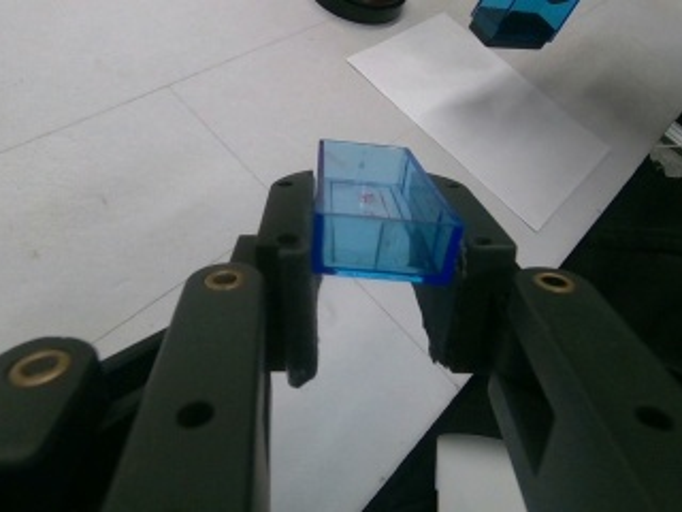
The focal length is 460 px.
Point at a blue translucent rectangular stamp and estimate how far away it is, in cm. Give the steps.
Location: (386, 222)
Edge pixels: (316, 206), (458, 219)
Size in pixels = sqrt((458 - 316)^2 + (219 - 206)^2) = 143 px
Real size: about 2.9 cm
Distance = focal length * real size / size in pixels = 460 * 2.9 / 143 = 9.3 cm
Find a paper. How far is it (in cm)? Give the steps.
Location: (504, 129)
Edge pixels: (400, 34), (573, 190)
Size in pixels = sqrt((573 - 400)^2 + (190 - 34)^2) = 233 px
Real size: about 14.7 cm
Distance = focal length * real size / size in pixels = 460 * 14.7 / 233 = 29.0 cm
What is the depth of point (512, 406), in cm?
8.0
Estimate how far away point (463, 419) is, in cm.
19.2
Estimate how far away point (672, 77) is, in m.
0.369
